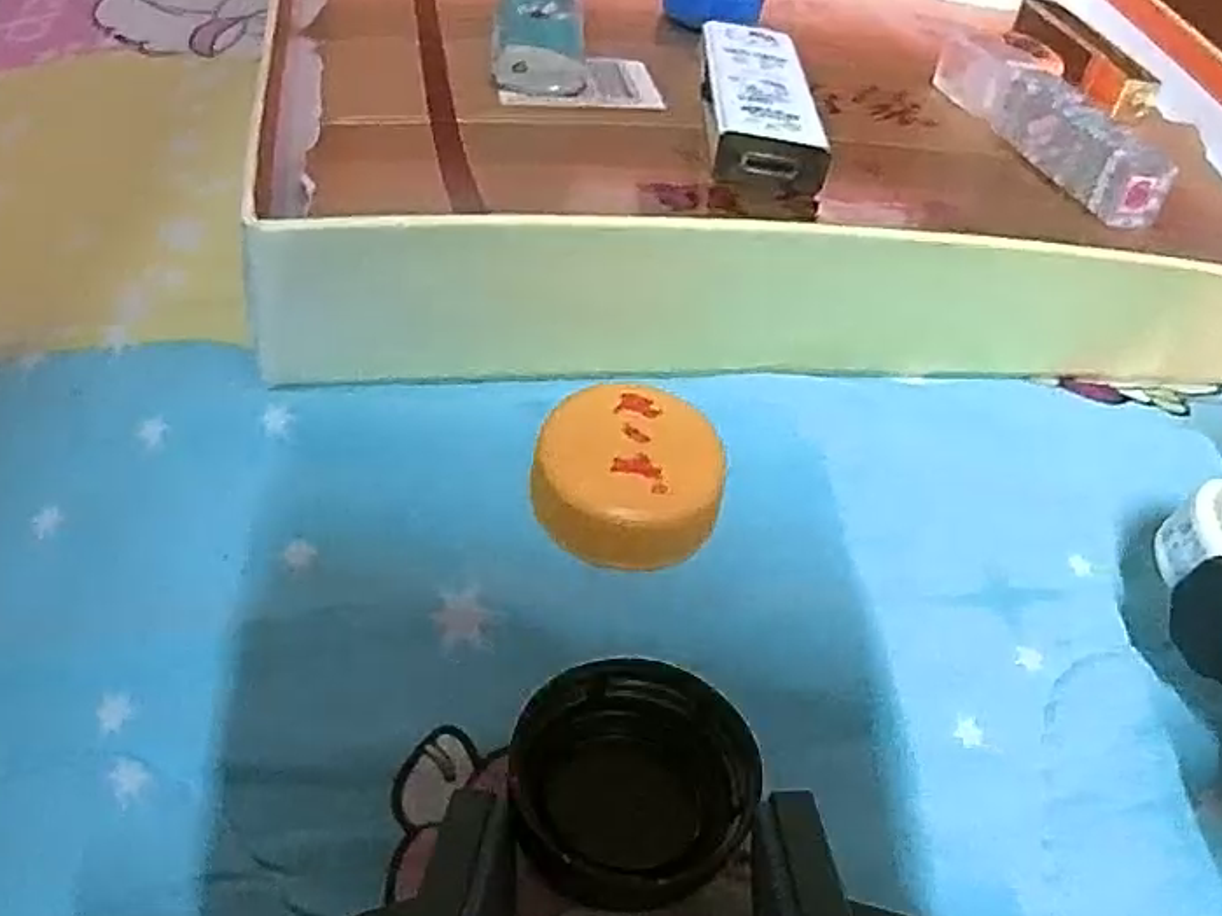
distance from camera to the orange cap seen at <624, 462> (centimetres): 16.0
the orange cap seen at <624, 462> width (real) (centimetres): 2.8
